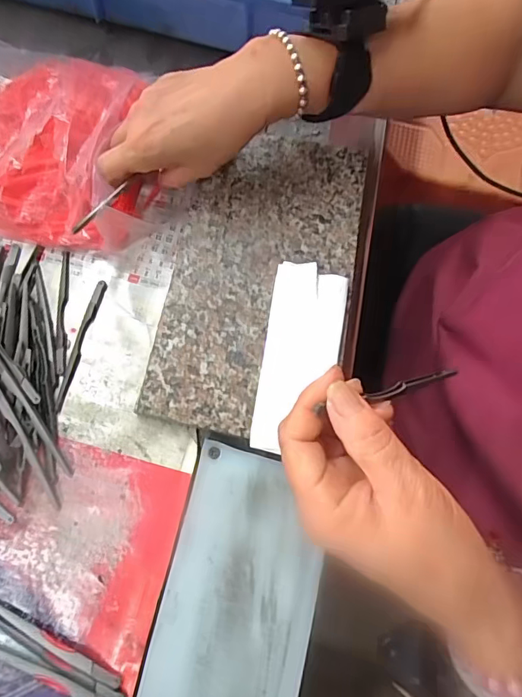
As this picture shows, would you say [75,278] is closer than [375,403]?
No

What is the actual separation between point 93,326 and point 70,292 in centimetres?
3.6

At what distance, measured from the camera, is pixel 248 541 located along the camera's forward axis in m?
0.313

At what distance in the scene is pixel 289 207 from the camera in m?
0.353

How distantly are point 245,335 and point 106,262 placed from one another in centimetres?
13.3

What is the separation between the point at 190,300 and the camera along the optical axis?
1.084 feet

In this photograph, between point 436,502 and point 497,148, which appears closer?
point 436,502

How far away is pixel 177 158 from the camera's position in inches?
11.82

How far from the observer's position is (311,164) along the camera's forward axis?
36.4 cm

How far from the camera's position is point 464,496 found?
31.5cm

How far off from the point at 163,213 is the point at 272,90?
0.451 feet

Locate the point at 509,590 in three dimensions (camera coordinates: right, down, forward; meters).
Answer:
(0.108, 0.105, 0.226)

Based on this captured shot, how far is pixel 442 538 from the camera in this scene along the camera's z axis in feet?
0.703

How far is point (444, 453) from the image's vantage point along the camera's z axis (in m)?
0.337

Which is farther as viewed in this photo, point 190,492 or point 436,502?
point 190,492

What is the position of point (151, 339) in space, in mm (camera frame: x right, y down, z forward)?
(-86, -8, 344)

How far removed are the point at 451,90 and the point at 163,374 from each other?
28.3cm

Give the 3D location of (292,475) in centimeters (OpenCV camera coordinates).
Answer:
(1.3, 5.9, 22.9)

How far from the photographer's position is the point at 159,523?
1.029 feet

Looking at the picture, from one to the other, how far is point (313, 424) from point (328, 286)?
13.6cm

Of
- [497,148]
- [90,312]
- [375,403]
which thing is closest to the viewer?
[375,403]

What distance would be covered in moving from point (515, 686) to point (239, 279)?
0.857 feet

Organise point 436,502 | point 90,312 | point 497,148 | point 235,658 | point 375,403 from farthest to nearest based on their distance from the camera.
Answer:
point 497,148 > point 90,312 > point 235,658 > point 375,403 > point 436,502
